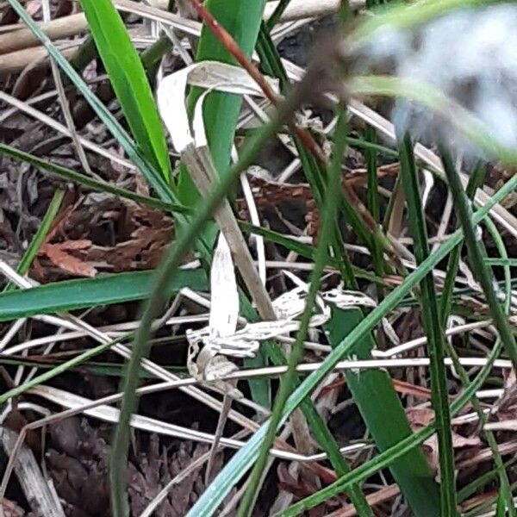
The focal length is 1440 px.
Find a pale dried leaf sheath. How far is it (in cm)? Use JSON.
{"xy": [202, 80], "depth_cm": 36.1}
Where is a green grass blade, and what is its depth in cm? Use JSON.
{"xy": [430, 329], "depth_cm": 37.9}
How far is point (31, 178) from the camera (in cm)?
55.8
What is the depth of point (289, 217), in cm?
55.7
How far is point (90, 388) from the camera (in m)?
0.507
